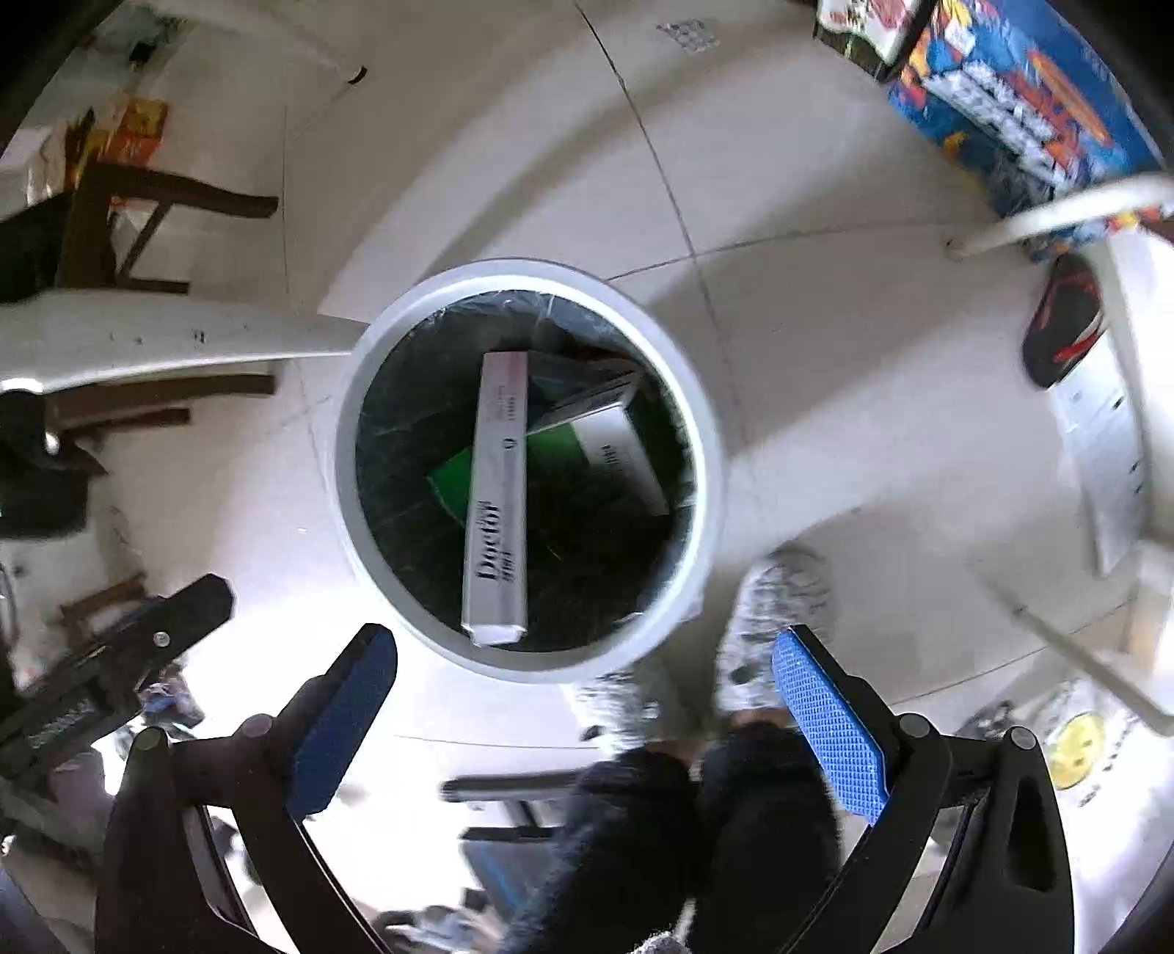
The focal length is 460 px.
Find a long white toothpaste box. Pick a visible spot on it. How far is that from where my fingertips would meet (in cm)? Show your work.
Where the fingertips would meet: at (589, 623), depth: about 12.9 cm
Long white toothpaste box: at (495, 528), depth: about 28.2 cm
Ahead = object depth - fingertip depth = 28.2 - 12.9 = 15.3 cm
Right of the fingertips: about -5.7 cm
Down from the fingertips: about -1.7 cm
Straight-line distance = sqrt(ahead^2 + right^2 + down^2) = sqrt(15.3^2 + (-5.7)^2 + (-1.7)^2) = 16.4 cm
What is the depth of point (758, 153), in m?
0.377
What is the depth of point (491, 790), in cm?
63.8
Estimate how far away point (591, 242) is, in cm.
45.2
